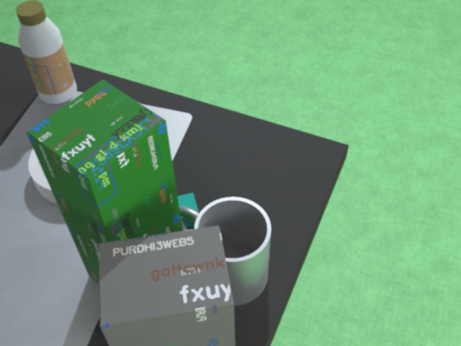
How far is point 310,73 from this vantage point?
172.2cm

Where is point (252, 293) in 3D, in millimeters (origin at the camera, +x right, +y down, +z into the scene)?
(20, 112, 524)

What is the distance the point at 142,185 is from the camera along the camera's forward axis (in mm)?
417

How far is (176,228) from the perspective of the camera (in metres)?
0.49

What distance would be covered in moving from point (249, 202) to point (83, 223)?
14.9 cm

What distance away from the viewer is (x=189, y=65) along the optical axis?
1.75 metres

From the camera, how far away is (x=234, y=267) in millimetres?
477

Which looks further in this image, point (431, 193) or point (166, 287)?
point (431, 193)

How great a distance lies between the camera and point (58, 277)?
55.2 centimetres

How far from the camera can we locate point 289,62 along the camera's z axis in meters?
1.75

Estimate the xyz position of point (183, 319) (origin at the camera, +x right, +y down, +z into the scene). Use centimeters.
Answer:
(-3.0, 9.5, 36.3)

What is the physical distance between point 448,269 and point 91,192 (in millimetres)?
1110

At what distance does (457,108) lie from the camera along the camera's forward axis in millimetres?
1616

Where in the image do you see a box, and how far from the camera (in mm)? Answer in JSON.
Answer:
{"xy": [108, 170], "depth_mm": 374}

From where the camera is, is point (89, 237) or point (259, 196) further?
point (259, 196)

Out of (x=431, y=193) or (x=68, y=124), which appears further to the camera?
(x=431, y=193)

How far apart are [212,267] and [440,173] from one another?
4.035ft

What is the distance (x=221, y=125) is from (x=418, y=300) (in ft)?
2.57
